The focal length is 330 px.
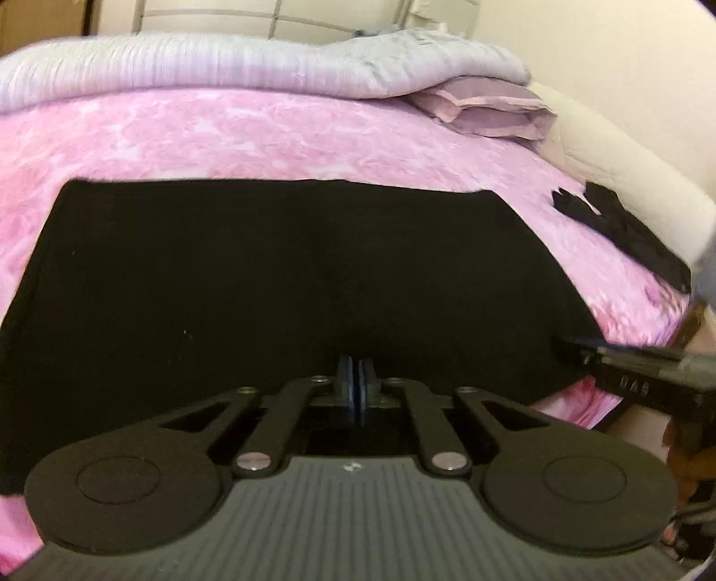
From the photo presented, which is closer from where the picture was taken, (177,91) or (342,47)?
(177,91)

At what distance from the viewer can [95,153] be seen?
0.311 metres

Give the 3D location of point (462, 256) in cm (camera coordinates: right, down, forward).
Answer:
(8.8, -2.4, 25.6)

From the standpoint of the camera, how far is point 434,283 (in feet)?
0.740

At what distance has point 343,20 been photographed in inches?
64.74

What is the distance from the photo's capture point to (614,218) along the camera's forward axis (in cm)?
57.3

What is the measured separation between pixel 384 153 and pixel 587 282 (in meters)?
0.368

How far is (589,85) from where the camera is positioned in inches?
32.68

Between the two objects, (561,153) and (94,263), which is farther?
(561,153)

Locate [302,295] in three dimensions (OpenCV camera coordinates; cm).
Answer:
(-2.9, 0.6, 19.1)

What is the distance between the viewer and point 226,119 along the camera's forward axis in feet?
1.598

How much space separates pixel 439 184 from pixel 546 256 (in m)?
0.221

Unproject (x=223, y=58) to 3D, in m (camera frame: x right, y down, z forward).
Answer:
(-0.291, -0.515, 0.584)

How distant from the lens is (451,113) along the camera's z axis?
81.3 cm

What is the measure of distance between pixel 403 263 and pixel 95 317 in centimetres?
19.8

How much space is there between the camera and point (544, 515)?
0.129 ft

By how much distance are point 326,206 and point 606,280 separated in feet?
1.278

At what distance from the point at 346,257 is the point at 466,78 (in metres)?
0.909

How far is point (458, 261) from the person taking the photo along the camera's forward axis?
0.819 feet

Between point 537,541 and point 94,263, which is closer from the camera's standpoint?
point 537,541

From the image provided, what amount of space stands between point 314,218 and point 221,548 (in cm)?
22.4

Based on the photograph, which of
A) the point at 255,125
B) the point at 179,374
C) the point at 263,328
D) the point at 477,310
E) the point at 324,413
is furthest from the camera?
the point at 255,125

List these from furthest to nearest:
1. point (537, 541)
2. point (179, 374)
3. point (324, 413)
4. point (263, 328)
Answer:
point (263, 328)
point (179, 374)
point (324, 413)
point (537, 541)
